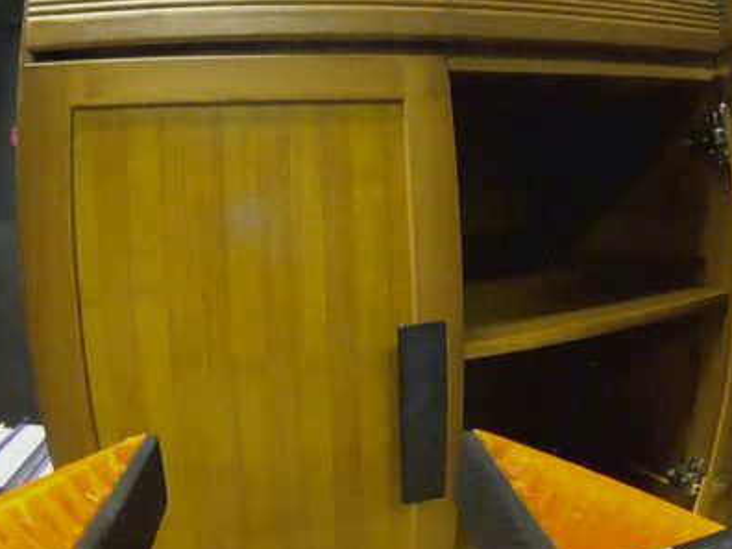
Say the depth of the spot at (161,363). [cm] Just the number. -> 33.7
Say the depth of the spot at (448,516). [cm] Just the number. -> 41.0
Say the depth of the spot at (346,350). [cm] Just the number. -> 36.6
Say the depth of the spot at (475,215). [cm] Just the number. -> 74.8
Say the depth of the spot at (344,525). [cm] Just the number. -> 39.2
Say the depth of the spot at (586,272). [cm] Just the number. -> 62.5
Tell me the distance between the spot at (344,525) and the spot at (448,516). [cm] Just the number. -> 7.7
